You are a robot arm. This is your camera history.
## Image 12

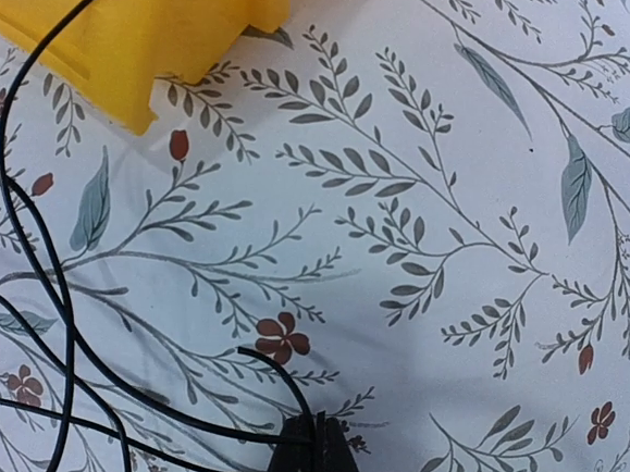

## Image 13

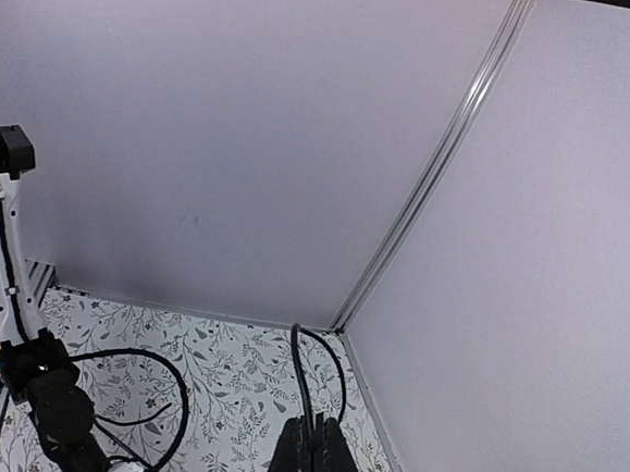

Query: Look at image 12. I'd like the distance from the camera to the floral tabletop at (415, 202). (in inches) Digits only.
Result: 4
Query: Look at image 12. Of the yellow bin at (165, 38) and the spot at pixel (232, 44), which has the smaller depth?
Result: yellow bin at (165, 38)
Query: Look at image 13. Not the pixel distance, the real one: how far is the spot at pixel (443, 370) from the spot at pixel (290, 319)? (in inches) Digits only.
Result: 17
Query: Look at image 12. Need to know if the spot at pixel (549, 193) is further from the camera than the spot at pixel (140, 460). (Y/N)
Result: Y
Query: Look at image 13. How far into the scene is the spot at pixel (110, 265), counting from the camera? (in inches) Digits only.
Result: 28
